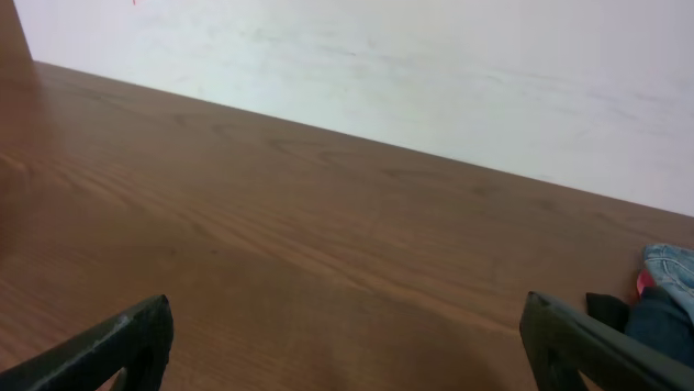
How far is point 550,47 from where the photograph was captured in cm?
47.9

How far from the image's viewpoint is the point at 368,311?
307 millimetres

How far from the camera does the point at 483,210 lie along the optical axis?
1.533ft

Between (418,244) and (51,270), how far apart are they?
348 mm

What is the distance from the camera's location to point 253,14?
603mm

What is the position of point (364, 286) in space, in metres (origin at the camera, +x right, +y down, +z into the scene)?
(0.016, 0.084, 0.330)

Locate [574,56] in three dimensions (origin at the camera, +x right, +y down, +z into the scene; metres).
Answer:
(0.305, -0.186, 0.473)

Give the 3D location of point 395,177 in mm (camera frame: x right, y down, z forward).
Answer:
(71, -26, 521)

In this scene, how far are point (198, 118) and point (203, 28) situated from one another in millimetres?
170

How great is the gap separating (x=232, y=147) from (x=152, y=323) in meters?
0.490

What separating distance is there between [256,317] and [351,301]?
0.269ft

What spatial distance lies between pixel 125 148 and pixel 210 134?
4.87 inches

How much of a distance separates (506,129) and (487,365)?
15.07 inches

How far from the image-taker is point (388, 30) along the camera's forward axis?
540mm

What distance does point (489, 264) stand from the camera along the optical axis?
37.5 centimetres

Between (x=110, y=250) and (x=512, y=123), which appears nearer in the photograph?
(x=110, y=250)

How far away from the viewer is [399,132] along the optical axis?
0.608m

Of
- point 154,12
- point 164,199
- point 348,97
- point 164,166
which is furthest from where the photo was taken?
point 154,12

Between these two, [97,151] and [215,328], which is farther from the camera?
[97,151]

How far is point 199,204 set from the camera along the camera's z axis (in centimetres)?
41.1

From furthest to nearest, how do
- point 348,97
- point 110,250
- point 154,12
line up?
point 154,12
point 348,97
point 110,250

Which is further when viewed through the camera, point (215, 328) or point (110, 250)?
point (110, 250)

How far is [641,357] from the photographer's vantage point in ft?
0.211
